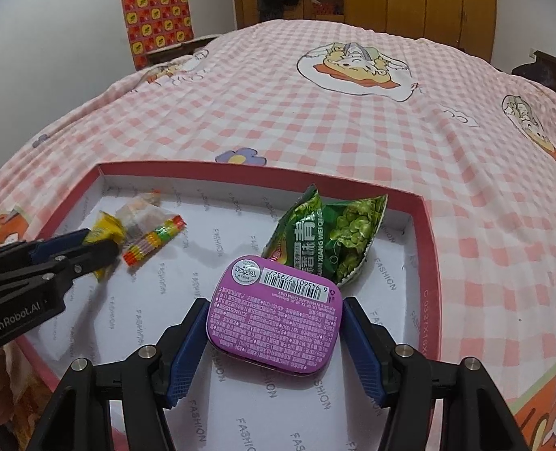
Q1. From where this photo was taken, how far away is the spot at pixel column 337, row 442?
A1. 78 millimetres

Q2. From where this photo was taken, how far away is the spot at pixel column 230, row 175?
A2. 167 millimetres

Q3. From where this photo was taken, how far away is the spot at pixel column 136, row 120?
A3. 300 millimetres

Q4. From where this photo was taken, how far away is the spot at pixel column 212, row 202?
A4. 179 millimetres

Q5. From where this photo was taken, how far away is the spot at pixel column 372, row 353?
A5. 73 millimetres

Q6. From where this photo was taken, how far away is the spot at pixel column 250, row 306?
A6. 100 millimetres

